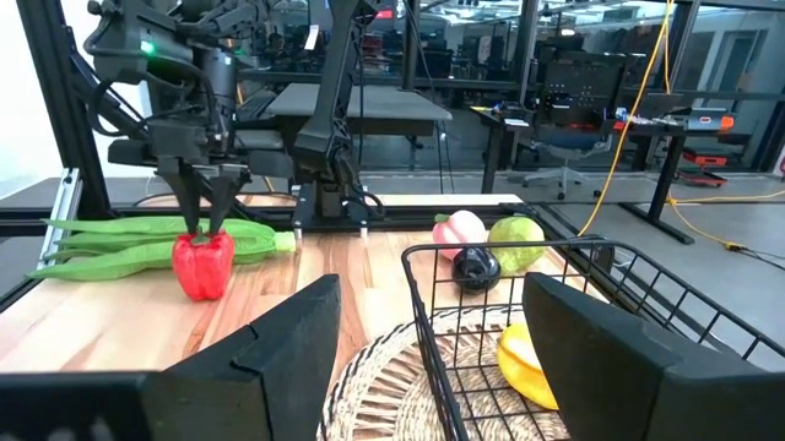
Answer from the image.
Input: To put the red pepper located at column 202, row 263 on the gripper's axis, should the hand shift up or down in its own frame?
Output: Down
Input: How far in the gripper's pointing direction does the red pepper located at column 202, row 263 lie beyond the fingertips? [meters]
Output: Approx. 0.295 meters
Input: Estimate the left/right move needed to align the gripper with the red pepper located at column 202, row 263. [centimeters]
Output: Left: 22.7 centimeters
